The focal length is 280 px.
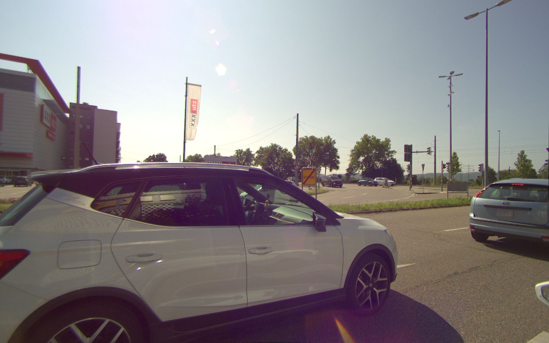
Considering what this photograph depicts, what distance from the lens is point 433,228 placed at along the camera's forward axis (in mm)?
7932

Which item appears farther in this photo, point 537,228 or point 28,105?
point 28,105

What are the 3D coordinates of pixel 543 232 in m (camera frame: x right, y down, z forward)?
(5.02, 1.06, 5.30)

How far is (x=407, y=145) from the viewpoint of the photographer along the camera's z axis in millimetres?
41991

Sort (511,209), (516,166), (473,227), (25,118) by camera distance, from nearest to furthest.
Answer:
(511,209) → (473,227) → (516,166) → (25,118)

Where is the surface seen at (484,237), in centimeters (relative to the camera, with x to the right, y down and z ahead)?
(489, 146, 663)

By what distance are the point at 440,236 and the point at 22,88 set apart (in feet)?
290

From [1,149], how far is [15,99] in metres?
13.0

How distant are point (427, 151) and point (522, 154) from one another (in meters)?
31.7

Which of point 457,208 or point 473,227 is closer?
point 473,227

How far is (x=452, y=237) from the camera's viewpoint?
682cm

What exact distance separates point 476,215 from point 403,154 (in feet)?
126

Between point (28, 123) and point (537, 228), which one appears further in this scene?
point (28, 123)

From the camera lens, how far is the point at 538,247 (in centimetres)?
587

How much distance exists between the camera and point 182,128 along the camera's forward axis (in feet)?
85.7

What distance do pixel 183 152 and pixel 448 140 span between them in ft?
106

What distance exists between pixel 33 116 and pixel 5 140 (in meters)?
7.61

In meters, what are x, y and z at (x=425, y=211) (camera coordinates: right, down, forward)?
(6.14, 1.48, 11.60)

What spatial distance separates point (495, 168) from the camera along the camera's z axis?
61.7 m

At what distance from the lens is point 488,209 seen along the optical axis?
20.2ft

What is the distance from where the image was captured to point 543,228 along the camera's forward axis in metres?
5.36

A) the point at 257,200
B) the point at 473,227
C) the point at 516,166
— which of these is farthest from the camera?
the point at 516,166

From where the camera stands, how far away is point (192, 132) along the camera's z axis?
26.8 metres
